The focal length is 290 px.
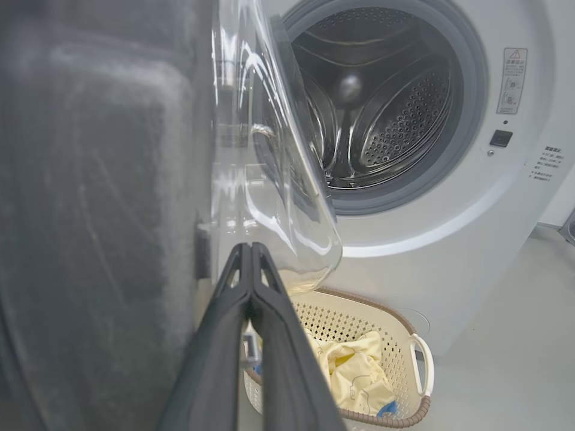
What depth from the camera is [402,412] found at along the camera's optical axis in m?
0.455

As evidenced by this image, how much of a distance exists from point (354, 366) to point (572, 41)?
501mm

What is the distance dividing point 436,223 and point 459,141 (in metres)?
0.133

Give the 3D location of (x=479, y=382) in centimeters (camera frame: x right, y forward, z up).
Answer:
(37.4, 62.2, -32.8)

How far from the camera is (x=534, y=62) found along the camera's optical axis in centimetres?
36.5

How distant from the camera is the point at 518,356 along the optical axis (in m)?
0.693

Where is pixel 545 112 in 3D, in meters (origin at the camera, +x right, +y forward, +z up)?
(0.311, 0.382, 0.125)

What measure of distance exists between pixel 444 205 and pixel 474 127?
4.72 inches

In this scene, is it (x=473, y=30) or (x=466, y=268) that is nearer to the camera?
(x=473, y=30)

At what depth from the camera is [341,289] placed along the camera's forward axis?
58.5cm

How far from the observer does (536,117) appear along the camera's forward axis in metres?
0.390

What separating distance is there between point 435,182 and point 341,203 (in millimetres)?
138

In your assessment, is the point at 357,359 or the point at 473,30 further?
the point at 357,359

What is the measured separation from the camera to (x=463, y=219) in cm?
47.5

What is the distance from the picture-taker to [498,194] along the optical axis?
0.442 meters

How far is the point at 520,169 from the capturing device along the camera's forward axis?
418mm

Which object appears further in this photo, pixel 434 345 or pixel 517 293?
pixel 517 293

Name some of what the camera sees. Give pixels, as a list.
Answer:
- glass bowl (280, 198)
